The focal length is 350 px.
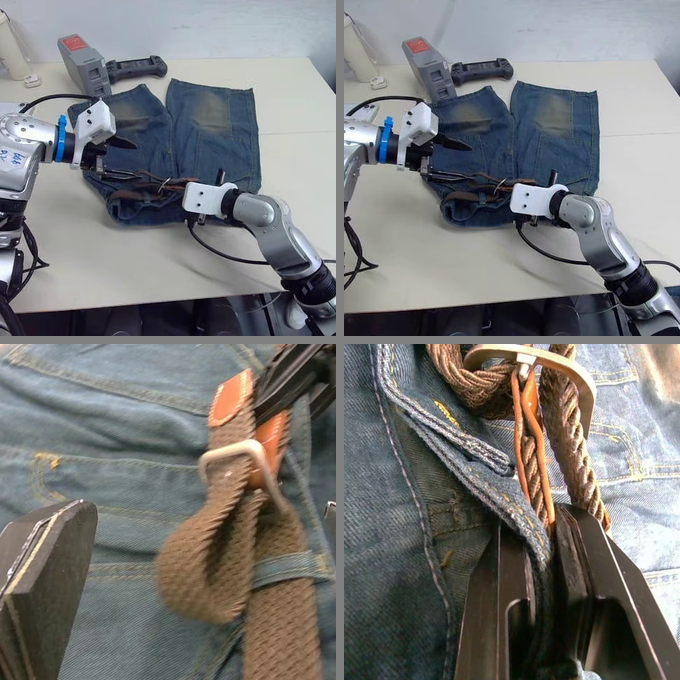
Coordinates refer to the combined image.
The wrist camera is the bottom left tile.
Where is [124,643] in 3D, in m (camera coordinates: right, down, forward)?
(-0.022, 0.065, 0.179)

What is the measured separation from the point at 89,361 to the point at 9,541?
233 mm

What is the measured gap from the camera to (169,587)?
0.488 ft

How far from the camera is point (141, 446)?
0.236 metres

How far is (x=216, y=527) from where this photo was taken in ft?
0.496

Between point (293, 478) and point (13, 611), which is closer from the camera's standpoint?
point (13, 611)

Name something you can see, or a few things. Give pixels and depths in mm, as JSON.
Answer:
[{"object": "small rectangular silver metal buckle", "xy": [240, 461], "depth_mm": 172}]

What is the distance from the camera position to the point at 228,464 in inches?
7.03

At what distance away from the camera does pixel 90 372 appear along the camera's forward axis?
264mm

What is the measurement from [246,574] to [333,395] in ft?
0.382

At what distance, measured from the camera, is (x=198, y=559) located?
0.458ft

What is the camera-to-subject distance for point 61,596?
0.256ft

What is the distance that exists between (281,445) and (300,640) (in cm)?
9.7

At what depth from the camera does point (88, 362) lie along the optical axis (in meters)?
0.270

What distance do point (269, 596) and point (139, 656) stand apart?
0.070 m

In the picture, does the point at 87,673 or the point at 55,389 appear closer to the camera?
the point at 87,673

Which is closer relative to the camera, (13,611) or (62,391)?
(13,611)

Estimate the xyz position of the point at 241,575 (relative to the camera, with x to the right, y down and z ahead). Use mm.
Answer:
(31, 27, 149)
